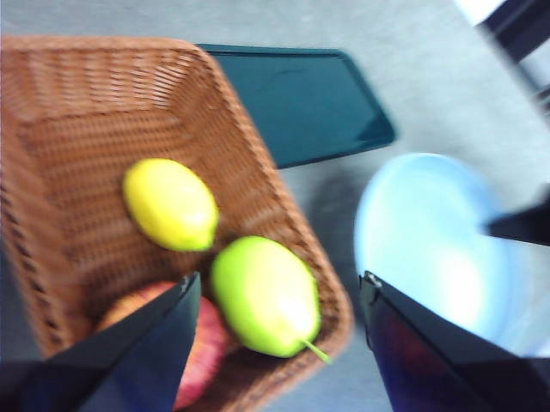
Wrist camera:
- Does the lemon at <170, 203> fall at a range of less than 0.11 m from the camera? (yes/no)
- No
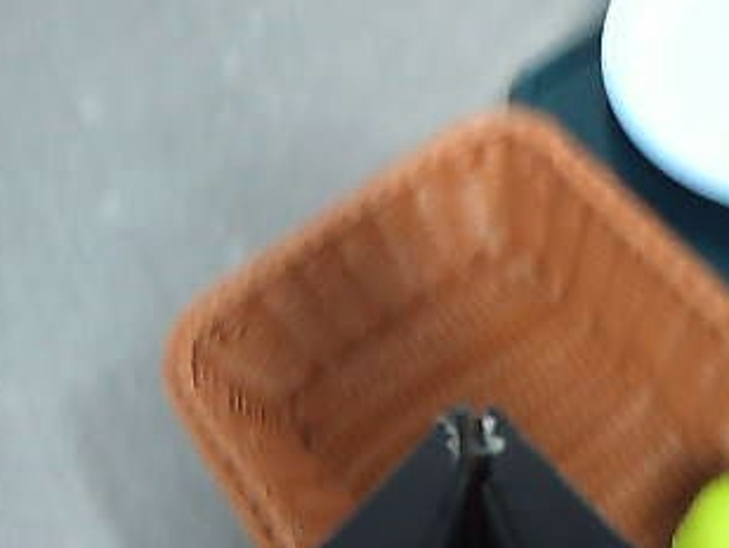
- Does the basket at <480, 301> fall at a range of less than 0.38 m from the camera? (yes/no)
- No
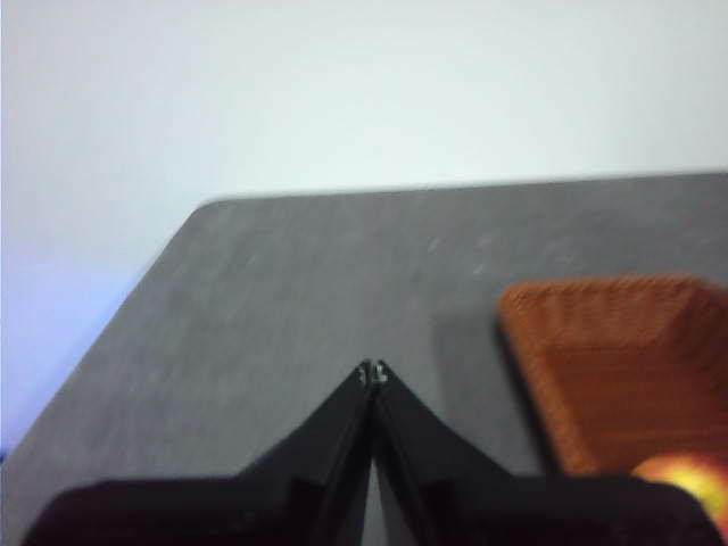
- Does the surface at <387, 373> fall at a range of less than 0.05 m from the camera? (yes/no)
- No
